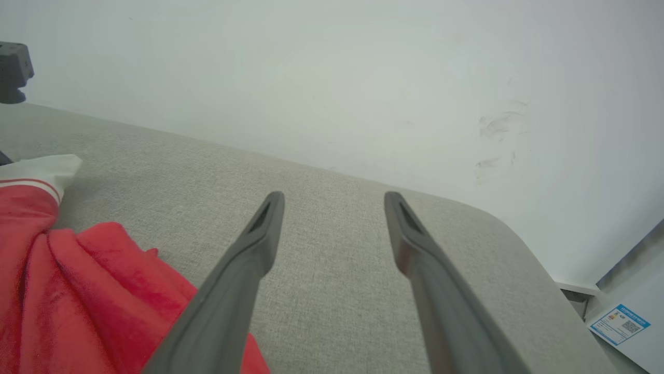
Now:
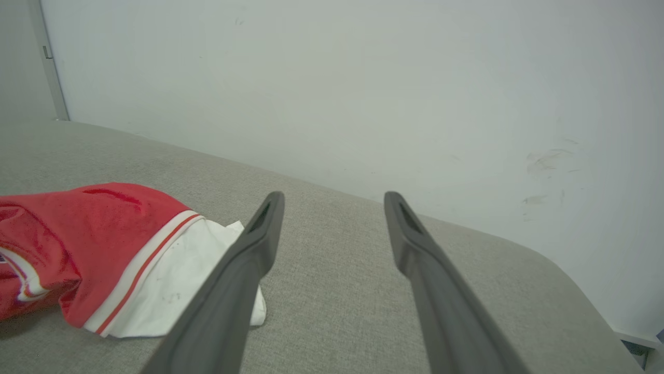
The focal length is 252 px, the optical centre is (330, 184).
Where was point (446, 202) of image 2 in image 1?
[404, 169]
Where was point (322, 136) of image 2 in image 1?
[275, 104]
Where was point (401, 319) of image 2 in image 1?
[342, 284]
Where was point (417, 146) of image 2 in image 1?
[373, 112]
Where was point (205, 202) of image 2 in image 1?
[130, 177]
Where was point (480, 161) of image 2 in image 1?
[435, 126]
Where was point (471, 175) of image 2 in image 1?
[427, 141]
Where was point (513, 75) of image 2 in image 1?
[465, 34]
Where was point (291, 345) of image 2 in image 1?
hidden
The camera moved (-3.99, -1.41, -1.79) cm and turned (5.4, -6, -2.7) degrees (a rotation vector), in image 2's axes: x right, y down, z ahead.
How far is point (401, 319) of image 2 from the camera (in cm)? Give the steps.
Match in image 1: (342, 284)
Lens distortion: small
With the camera's turn undone = (342, 284) rotated by (-5.4, 6, 2.7) degrees = (364, 315)
Disparity in x = 364 - 401 = -37 px
Pixels from centre = 364 - 330 = 34 px
Depth = (focal length * move right - pixels from centre * move ahead) / disparity = (252 * (-3.99) - 34 * (-1.79)) / (-37) = (-1005.48 - (-60.86)) / (-37) = -944.62 / (-37) = 25.5 cm
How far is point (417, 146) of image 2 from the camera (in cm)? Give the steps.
Match in image 1: (373, 112)
Lens distortion: small
With the camera's turn undone = (373, 112) rotated by (-5.4, 6, 2.7) degrees = (402, 138)
Disparity in x = 402 - 417 = -15 px
Pixels from centre = 402 - 330 = 72 px
Depth = (focal length * move right - pixels from centre * move ahead) / disparity = (252 * (-3.99) - 72 * (-1.79)) / (-15) = (-1005.48 - (-128.88)) / (-15) = -876.6 / (-15) = 58.4 cm
